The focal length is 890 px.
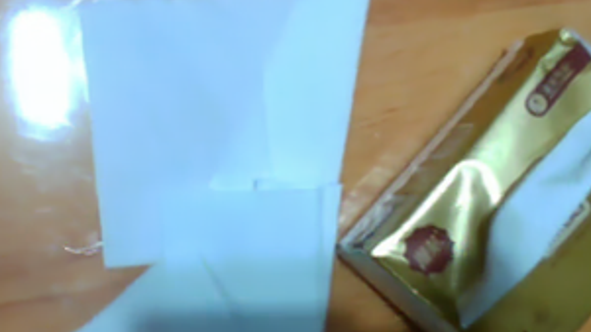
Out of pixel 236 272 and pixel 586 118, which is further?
pixel 236 272

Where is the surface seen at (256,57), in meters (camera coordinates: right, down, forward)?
(-0.017, -0.048, 0.394)

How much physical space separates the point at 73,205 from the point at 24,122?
4.1 cm

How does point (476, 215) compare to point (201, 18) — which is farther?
point (201, 18)

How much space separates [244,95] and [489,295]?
13.4cm

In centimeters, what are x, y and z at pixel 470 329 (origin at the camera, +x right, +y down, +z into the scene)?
(6.6, 6.2, 34.6)

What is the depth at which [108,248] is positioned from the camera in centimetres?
38.1

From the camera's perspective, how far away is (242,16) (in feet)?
1.290

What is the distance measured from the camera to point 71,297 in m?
0.377

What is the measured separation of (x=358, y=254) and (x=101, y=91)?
0.130 metres

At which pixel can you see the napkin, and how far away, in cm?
(544, 217), 35.1 cm

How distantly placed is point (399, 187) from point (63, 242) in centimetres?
14.8

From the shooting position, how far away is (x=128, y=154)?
0.383m

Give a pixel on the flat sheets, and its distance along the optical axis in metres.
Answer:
(211,105), 0.390 metres

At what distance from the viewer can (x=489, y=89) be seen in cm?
38.3

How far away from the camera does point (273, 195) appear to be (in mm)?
394

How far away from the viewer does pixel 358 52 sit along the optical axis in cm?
40.3

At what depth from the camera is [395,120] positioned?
40.6 cm

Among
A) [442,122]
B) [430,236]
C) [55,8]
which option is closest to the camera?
[430,236]
